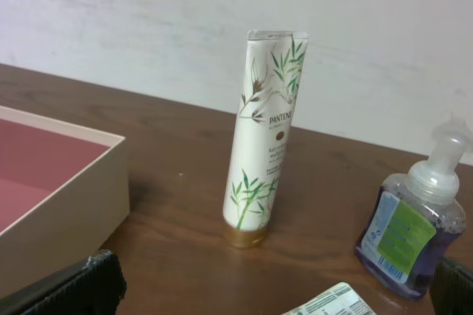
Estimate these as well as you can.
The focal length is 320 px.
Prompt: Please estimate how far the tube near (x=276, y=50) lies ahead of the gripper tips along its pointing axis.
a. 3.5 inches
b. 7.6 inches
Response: b.

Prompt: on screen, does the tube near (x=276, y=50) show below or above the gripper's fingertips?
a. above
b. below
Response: a.

